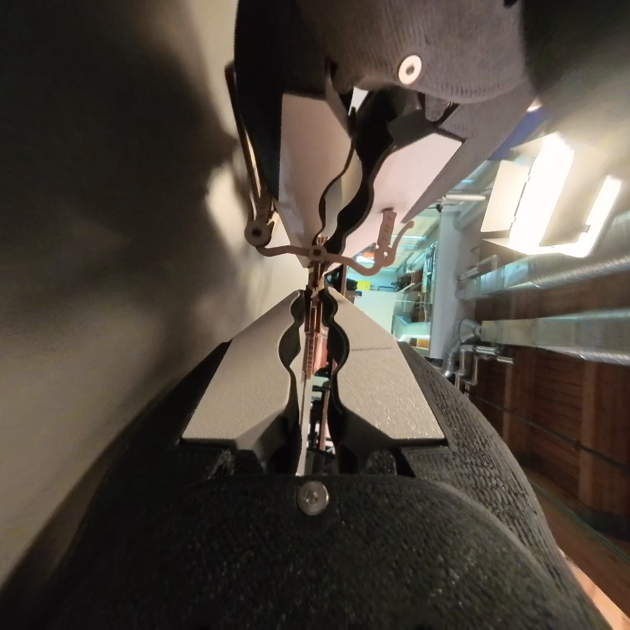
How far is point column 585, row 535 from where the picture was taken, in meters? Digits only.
2.308
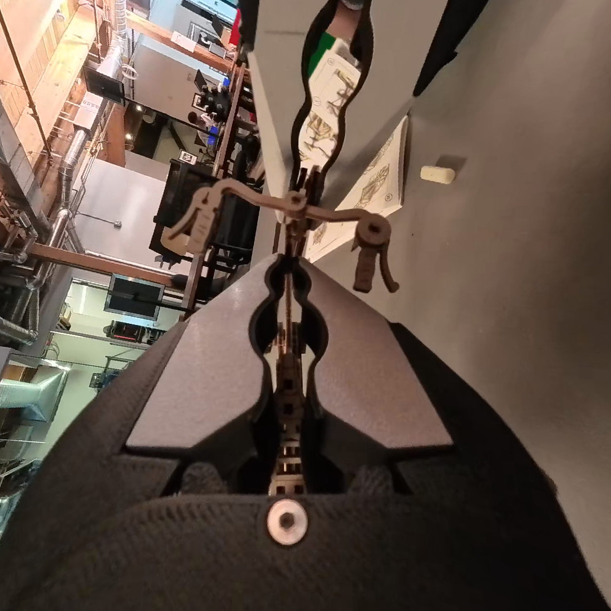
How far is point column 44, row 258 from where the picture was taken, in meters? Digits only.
4.394
